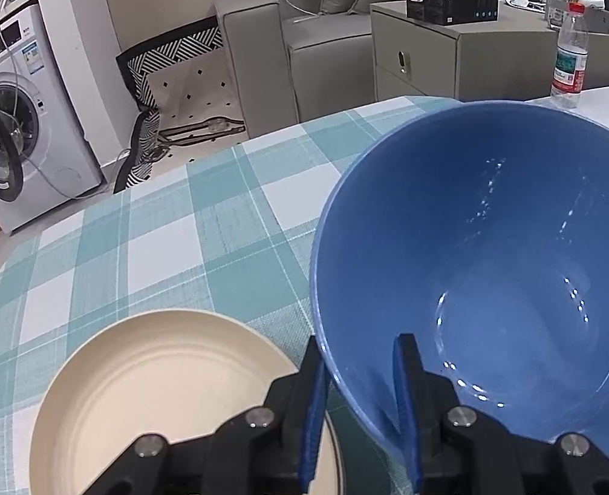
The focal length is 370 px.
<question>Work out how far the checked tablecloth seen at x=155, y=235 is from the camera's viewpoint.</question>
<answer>around 35.3 centimeters</answer>
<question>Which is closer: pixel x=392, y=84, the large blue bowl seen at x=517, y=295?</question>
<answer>the large blue bowl seen at x=517, y=295</answer>
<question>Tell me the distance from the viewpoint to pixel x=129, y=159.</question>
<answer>around 139.8 centimeters</answer>
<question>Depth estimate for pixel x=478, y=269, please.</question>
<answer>around 18.0 centimeters</answer>
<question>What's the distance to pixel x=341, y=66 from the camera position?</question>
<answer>around 114.3 centimeters</answer>
